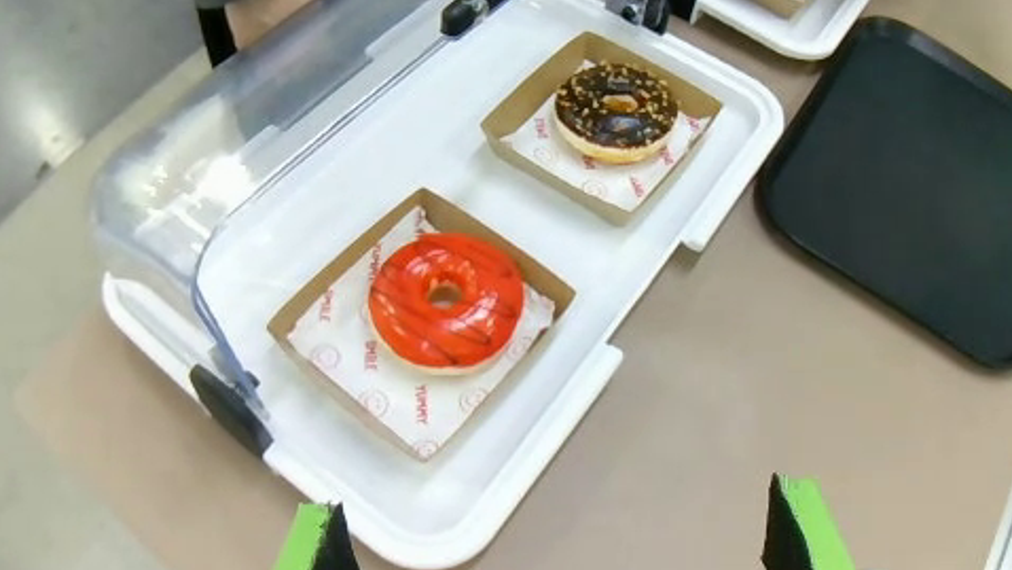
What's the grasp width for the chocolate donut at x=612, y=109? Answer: It's about 91 mm across.
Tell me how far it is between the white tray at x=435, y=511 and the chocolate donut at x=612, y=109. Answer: That's roughly 319 mm.
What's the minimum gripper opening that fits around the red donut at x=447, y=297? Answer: The red donut at x=447, y=297: about 89 mm.
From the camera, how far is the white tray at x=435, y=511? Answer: Its depth is about 418 mm.
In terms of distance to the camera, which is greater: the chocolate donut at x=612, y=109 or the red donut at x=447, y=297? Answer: The chocolate donut, it's more distant.
